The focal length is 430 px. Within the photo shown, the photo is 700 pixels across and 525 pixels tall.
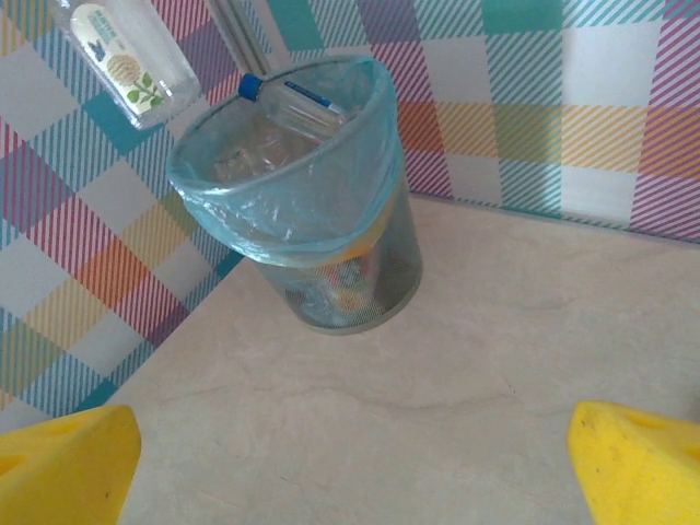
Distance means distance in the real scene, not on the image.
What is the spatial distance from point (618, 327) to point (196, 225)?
2.185ft

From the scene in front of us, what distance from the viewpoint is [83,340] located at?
2.233 ft

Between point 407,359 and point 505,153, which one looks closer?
point 407,359

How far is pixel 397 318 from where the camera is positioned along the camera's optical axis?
58.5 cm

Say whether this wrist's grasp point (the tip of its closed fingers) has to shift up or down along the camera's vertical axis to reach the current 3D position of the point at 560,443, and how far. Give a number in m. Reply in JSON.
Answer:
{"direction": "down", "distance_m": 0.140}

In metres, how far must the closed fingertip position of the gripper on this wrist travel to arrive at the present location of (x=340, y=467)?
0.43

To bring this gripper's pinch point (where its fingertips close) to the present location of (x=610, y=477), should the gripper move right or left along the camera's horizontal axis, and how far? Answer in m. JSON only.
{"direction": "right", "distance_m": 0.048}

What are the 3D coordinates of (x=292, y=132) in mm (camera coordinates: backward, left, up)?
(-569, 69, 174)

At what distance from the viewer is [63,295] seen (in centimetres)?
64.1

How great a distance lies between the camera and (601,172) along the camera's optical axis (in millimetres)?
541

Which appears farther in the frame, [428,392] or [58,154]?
[58,154]

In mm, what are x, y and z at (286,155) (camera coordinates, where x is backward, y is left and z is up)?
(-582, 80, 146)

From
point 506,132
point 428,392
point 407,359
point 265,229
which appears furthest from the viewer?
point 506,132

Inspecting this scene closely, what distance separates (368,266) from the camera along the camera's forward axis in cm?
51.6

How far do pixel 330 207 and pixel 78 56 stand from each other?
441 millimetres

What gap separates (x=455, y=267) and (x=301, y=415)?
0.29 meters

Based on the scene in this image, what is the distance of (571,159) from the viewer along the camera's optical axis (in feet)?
1.81

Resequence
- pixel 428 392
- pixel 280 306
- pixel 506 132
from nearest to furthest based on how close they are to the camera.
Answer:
pixel 428 392
pixel 506 132
pixel 280 306

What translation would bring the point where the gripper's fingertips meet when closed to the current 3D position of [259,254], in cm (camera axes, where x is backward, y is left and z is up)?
(-36.3, 9.2, 4.5)

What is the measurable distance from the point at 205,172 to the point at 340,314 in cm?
24.9

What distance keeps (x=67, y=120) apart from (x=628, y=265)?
0.76 metres

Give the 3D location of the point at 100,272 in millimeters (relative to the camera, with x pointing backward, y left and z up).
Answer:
(-673, 386, -14)

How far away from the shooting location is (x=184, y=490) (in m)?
0.52

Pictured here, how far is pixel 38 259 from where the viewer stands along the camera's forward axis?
604 millimetres

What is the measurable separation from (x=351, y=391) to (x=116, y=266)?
436mm

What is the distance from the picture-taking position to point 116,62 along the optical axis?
31.9 centimetres

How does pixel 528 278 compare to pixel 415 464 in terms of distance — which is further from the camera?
pixel 528 278
